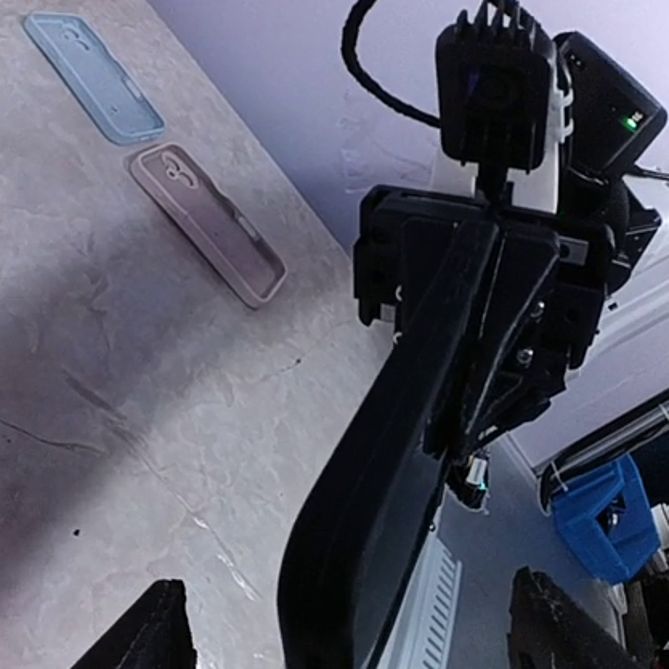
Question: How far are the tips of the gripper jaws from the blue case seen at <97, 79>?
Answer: 44.8 centimetres

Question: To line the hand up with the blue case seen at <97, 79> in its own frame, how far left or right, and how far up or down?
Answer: left: 20.1 centimetres, up: 9.0 centimetres

